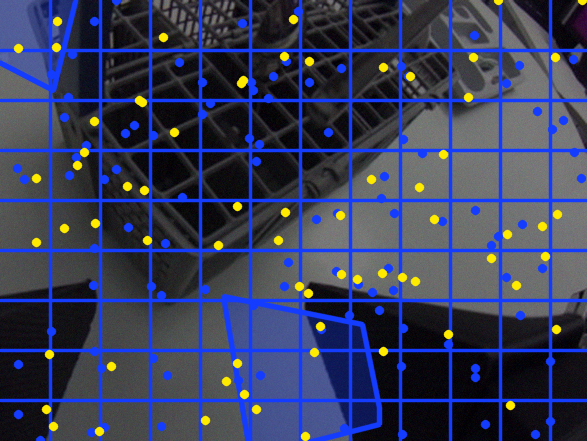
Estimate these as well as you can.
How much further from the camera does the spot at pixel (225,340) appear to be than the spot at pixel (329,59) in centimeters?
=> 5.0cm
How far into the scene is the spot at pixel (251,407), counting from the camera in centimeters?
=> 20.5cm
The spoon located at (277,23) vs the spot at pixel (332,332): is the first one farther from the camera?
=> Yes
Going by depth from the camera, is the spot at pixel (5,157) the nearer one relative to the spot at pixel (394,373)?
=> No
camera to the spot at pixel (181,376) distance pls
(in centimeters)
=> 19.5cm
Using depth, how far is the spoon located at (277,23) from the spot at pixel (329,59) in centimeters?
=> 4.2cm
